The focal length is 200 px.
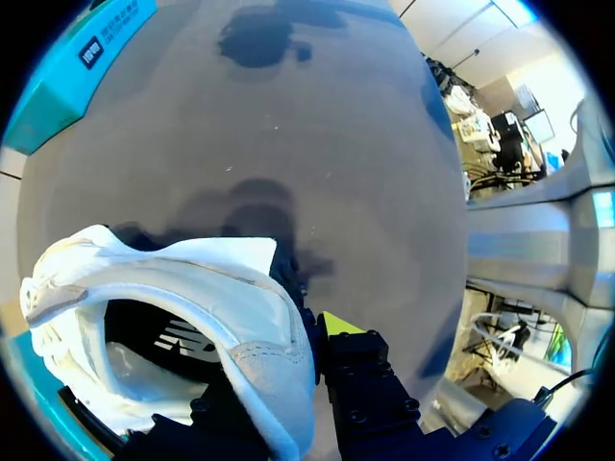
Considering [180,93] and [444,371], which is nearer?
[180,93]

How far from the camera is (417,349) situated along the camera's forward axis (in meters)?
0.238

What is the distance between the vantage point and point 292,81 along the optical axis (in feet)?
0.653

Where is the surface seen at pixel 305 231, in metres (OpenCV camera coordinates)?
(-0.001, -0.003, 0.201)

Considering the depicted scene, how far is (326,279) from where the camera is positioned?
20.6 centimetres

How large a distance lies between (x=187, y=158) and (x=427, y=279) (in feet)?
1.071

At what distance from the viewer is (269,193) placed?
19.3 centimetres

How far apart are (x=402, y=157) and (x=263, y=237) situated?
0.199 meters

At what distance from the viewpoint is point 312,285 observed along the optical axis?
0.665 ft

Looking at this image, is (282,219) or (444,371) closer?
(282,219)

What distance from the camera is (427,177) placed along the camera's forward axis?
0.240 metres

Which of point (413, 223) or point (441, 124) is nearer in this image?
point (413, 223)

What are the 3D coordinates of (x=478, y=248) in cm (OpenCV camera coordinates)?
(51.9, 3.9, 45.0)

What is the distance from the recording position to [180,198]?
0.567ft

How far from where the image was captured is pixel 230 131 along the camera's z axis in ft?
0.603

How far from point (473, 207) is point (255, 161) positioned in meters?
0.720

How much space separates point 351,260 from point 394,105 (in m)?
0.233

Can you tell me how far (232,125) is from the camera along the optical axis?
0.184 metres

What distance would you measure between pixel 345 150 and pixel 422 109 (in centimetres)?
18.6

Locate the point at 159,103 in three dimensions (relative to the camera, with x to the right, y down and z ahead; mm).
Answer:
(-180, -163, 161)

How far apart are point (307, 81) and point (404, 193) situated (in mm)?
188
